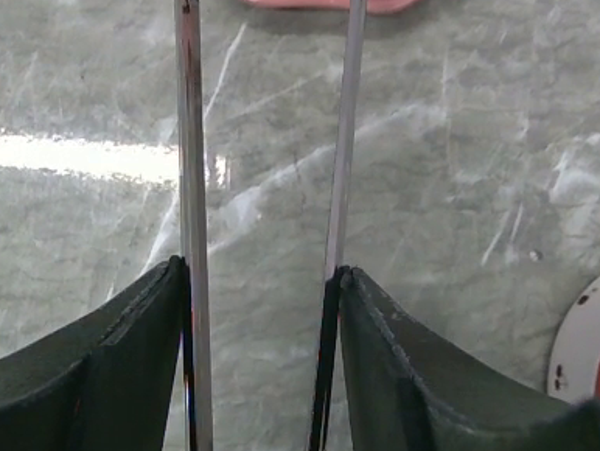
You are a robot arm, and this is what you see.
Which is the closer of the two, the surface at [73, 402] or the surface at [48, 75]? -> the surface at [73, 402]
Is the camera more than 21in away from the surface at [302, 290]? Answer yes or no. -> no
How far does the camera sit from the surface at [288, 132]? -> around 9.7in
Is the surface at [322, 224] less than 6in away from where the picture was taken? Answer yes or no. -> no
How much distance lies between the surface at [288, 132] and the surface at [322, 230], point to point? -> around 1.6in
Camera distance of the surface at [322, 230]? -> around 9.7in
